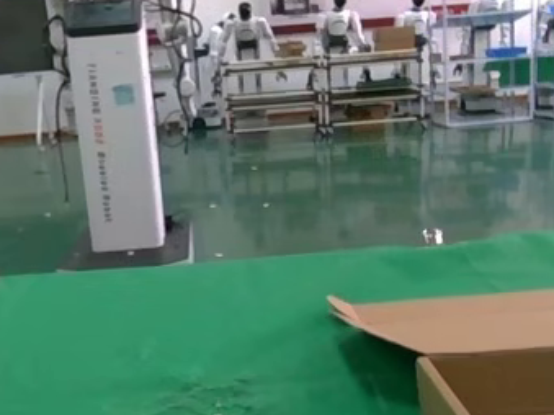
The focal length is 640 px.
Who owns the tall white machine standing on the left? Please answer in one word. Unknown
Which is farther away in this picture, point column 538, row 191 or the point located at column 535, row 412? point column 538, row 191
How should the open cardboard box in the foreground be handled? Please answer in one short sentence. Support it from the bottom and avoid pulling on its open flap.
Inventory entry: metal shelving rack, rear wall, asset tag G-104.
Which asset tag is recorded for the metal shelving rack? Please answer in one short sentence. The recorded asset tag is G-104.
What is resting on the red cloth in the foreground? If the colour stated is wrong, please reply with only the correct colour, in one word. Green
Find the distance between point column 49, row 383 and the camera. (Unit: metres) 0.61 m
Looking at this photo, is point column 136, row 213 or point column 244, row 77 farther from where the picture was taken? point column 244, row 77
